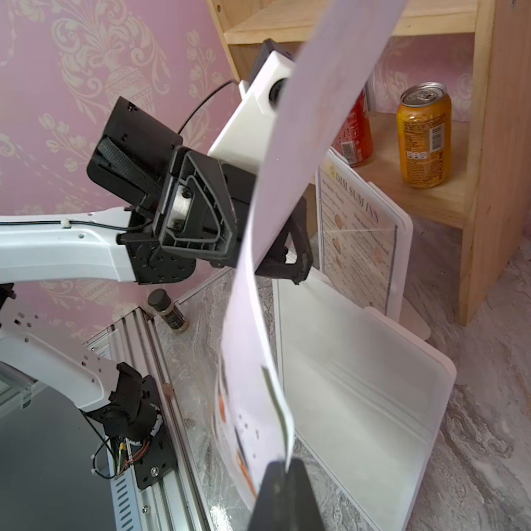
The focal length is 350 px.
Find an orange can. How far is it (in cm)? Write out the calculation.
Pixel: (424, 109)
Edge pixels: (398, 135), (450, 135)
Apparent size = 450 - 398 = 52 px
Actual size ≈ 6.3 cm
Depth = focal length * actual size / apparent size = 350 * 6.3 / 52 = 42.4 cm
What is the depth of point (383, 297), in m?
0.449
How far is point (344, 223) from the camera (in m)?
0.502
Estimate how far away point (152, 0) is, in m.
0.595
